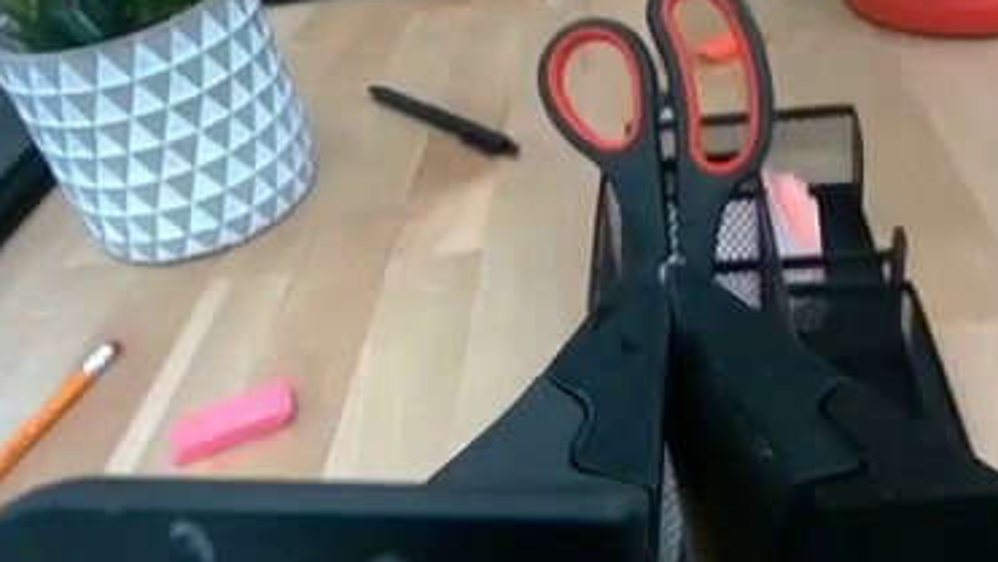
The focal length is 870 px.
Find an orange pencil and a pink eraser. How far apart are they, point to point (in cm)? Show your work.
Orange pencil: at (14, 447), depth ≈ 35.7 cm
Pink eraser: at (254, 415), depth ≈ 35.2 cm
Difference in the image plane ≈ 10.3 cm
Depth difference = 35.7 − 35.2 = 0.5 cm
Total distance = √(difference in the image plane² + depth difference²) = √(10.3² + 0.5²) = 10.3 cm
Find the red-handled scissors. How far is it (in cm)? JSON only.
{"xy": [655, 200], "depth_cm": 27.3}
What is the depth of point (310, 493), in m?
0.04
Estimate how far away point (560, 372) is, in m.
0.07
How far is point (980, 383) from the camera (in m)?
0.32
